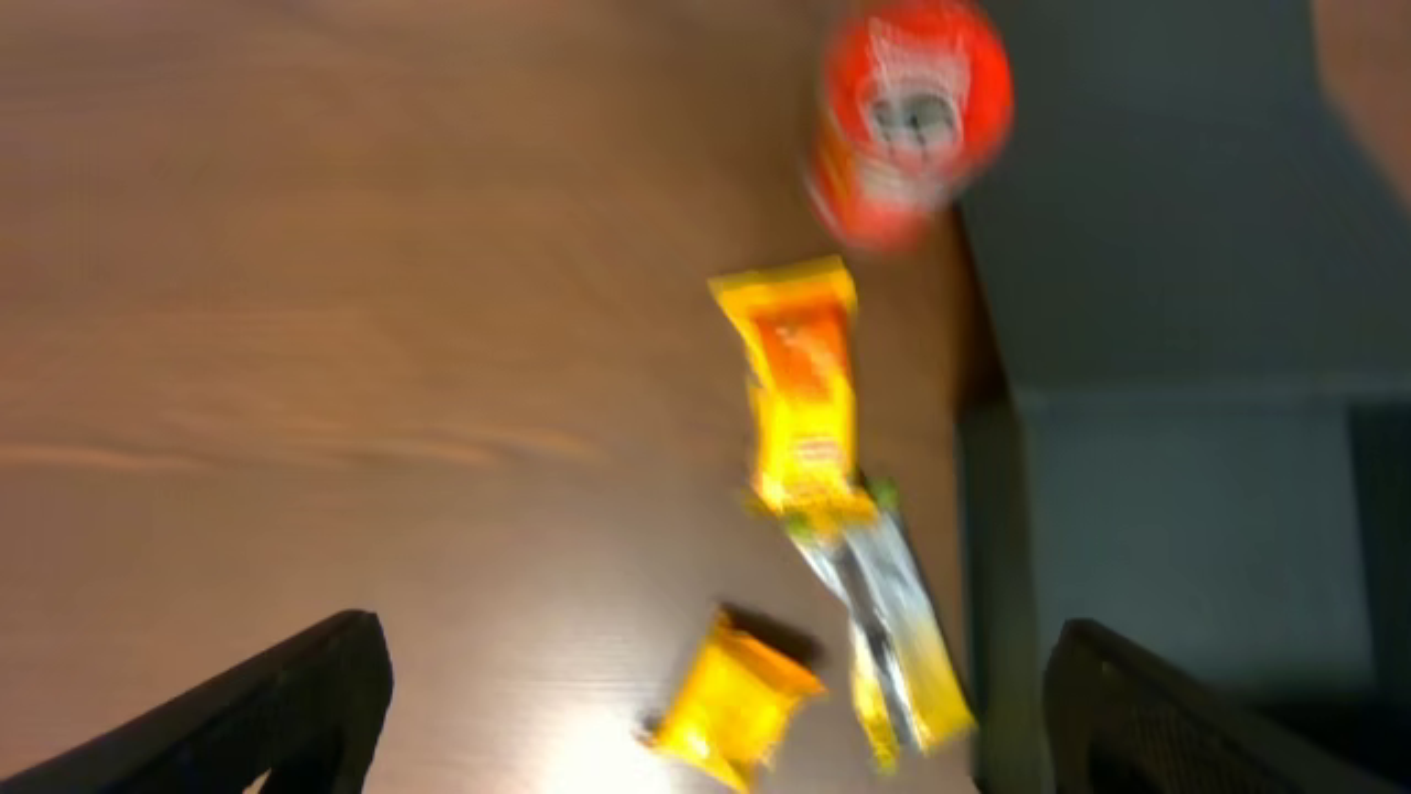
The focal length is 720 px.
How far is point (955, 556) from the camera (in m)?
0.35
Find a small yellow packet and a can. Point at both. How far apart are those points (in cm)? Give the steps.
Small yellow packet: at (746, 687), depth ≈ 32.9 cm
Can: at (918, 89), depth ≈ 27.2 cm
Gap across the image ≈ 25.8 cm
Depth gap = 32.9 - 27.2 = 5.7 cm
Distance = sqrt(gap across the image^2 + depth gap^2) = sqrt(25.8^2 + 5.7^2) = 26.4 cm
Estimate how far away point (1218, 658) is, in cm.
34.6
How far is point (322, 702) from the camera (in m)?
0.08
